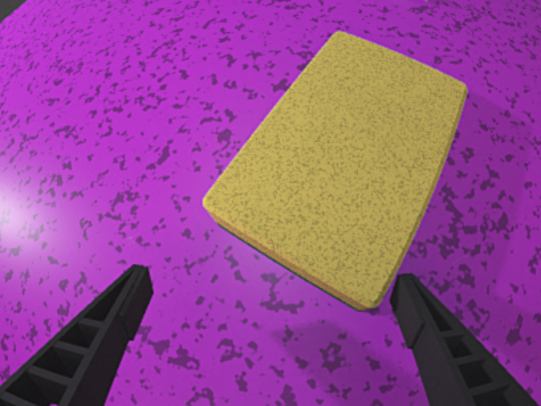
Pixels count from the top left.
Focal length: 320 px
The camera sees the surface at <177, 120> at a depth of 16.1 cm.
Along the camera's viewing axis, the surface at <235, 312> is 12.2 cm out.
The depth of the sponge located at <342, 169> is 11.3 cm.
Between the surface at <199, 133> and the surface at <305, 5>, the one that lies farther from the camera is the surface at <305, 5>.
